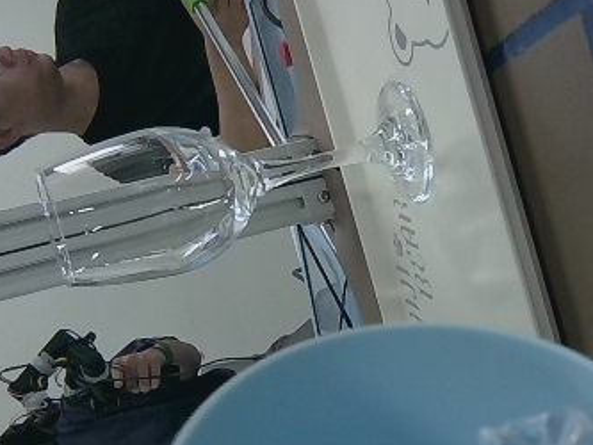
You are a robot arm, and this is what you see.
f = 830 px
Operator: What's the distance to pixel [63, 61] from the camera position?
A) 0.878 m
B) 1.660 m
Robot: B
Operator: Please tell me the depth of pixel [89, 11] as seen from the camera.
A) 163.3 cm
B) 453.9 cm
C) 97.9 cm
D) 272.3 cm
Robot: A
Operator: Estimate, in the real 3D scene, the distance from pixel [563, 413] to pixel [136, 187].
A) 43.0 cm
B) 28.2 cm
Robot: B
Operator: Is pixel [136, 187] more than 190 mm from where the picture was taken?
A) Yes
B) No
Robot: A
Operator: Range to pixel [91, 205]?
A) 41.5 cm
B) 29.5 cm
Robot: A
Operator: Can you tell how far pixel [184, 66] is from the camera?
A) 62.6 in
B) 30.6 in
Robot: A
